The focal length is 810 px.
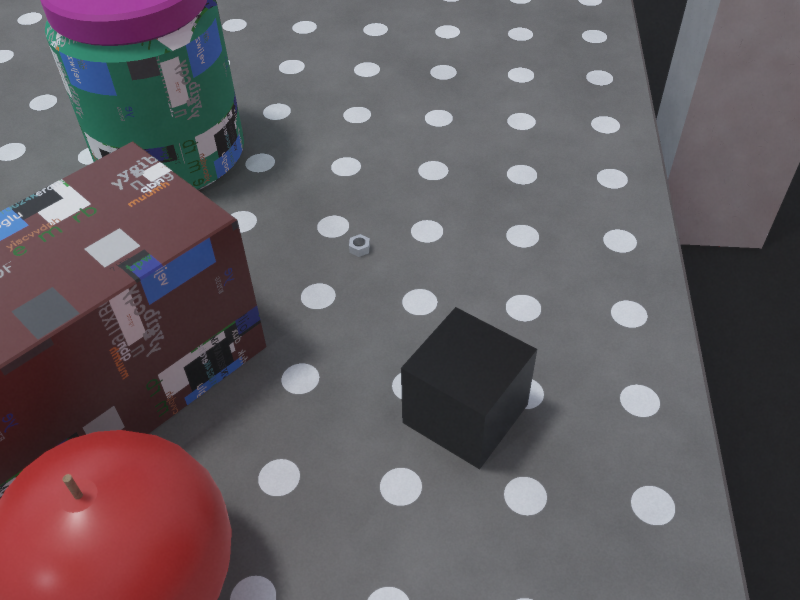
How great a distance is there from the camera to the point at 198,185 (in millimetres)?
422

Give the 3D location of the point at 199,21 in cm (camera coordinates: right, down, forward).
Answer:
(-9.3, -12.9, 37.7)

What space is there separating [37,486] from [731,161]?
4.829 ft

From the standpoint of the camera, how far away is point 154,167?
322 mm

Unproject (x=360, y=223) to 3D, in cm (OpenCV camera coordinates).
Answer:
(-2.0, -3.9, 41.2)

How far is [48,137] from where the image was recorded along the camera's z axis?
46.5cm

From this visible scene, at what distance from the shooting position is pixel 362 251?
394 millimetres

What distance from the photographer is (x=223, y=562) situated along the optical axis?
25.7cm

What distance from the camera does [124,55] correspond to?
36.1cm

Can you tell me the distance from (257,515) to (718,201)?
1.447 metres

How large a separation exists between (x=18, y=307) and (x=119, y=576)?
0.332ft

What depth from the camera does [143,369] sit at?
30.7cm

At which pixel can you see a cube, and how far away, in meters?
(467, 386), 0.298 meters

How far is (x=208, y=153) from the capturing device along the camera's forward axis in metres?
0.414

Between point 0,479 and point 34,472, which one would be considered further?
point 0,479

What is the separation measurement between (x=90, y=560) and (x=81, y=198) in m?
0.144

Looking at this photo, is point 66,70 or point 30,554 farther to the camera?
point 66,70
